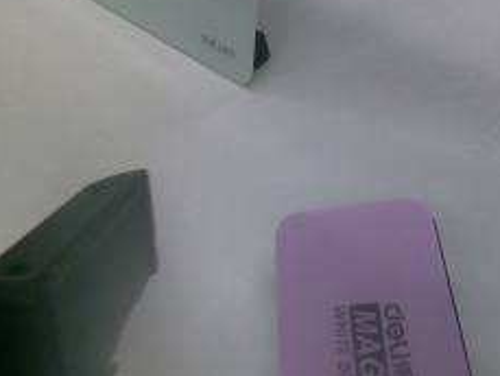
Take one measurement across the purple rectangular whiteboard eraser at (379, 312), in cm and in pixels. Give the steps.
Real size ~ 4.9 cm
Endpoints: (281, 316), (455, 310)
Size in the image = sqrt((455 - 281)**2 + (316 - 310)**2) = 174 px
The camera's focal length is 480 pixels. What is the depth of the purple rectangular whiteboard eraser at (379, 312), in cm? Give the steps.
Distance from the camera = focal length * real size / size in the image = 480 * 4.9 / 174 = 13.5 cm
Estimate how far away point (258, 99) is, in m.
0.22
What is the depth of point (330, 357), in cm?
12.9
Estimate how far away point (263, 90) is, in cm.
22.3
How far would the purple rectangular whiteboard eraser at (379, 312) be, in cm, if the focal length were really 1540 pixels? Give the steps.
Distance from the camera = focal length * real size / size in the image = 1540 * 4.9 / 174 = 43.4 cm
